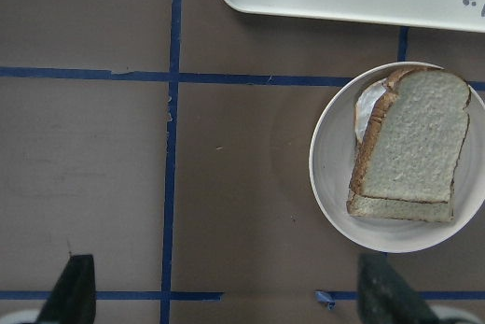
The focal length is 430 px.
Looking at the gripper, you'd find the plate @ column 332, row 143 off to the right in this shot.
To reach the plate @ column 332, row 143, the bread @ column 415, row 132 would have to move horizontally in the image, toward the left.
